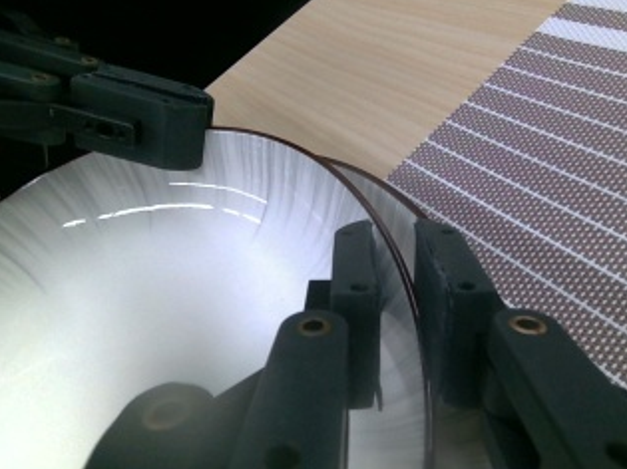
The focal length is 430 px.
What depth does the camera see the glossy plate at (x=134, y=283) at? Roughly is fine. 19 centimeters
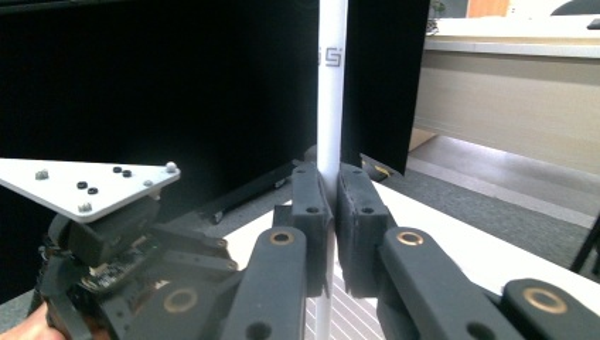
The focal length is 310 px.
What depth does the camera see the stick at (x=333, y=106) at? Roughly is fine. 9 centimeters
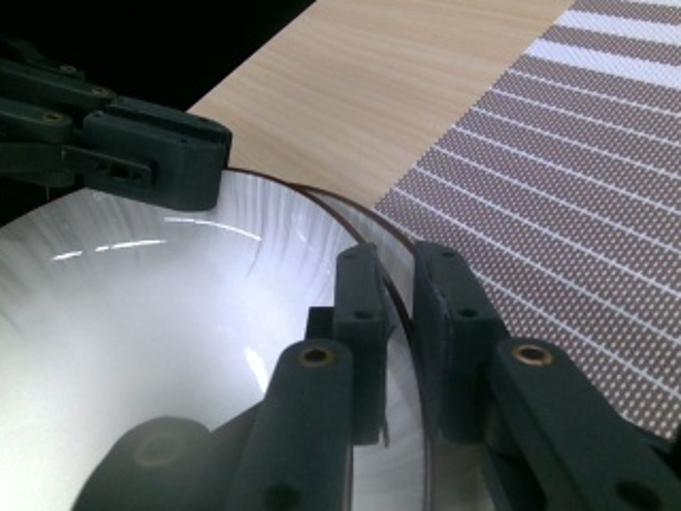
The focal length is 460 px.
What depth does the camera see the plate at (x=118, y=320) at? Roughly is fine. 18 centimeters
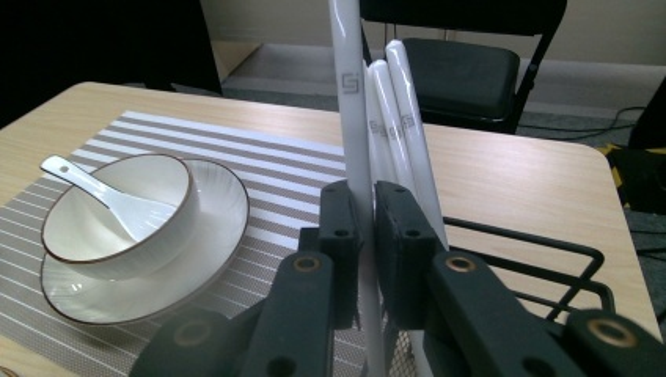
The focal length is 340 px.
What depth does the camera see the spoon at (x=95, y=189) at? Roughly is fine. 29 centimeters
